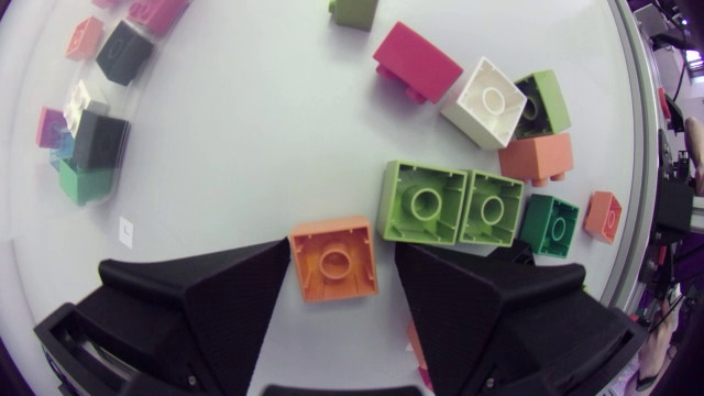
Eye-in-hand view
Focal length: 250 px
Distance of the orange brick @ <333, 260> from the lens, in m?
approx. 0.100 metres
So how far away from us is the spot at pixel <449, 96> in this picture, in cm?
approx. 11.5 centimetres
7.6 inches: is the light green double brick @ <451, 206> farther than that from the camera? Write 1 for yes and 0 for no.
0
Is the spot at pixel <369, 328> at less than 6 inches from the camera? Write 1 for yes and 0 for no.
1
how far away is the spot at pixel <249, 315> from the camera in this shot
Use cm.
approx. 6.6 centimetres
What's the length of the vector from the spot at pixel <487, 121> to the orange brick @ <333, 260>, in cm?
approx. 9.1 centimetres
